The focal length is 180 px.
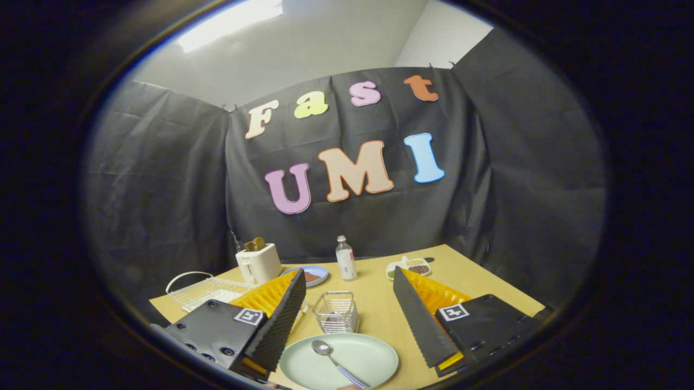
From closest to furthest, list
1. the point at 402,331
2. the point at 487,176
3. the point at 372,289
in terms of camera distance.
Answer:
1. the point at 402,331
2. the point at 372,289
3. the point at 487,176

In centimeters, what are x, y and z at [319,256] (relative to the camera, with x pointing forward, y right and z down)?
(99.8, -18.9, 37.0)

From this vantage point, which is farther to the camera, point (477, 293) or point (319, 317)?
point (477, 293)

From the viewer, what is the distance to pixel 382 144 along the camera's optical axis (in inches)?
35.90

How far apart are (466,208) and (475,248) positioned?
26.0 cm

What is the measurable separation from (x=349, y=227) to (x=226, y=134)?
129.6 cm

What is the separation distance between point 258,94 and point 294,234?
1594 mm

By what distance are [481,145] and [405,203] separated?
0.601 metres

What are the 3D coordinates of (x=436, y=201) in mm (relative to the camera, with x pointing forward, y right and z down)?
(822, 425, -2)

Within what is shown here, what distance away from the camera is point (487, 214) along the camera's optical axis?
29.49 inches

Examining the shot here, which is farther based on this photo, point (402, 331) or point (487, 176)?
point (487, 176)

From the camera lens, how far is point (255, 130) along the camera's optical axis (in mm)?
1080

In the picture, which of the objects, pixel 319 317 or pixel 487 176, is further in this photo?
pixel 487 176

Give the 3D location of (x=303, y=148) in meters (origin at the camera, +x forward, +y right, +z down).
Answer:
(1.001, -0.287, -0.374)

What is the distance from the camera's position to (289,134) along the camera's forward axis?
102.5 centimetres

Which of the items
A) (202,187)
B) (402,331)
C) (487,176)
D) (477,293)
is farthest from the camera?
(202,187)

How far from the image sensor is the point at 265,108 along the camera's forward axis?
42.62 inches

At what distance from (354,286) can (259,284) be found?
0.369 metres

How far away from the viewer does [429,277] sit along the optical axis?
19.12 inches

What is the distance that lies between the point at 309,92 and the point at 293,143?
49.6cm

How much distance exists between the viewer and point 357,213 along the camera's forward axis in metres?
0.943

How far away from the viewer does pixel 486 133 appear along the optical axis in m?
0.730

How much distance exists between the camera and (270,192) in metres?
1.040
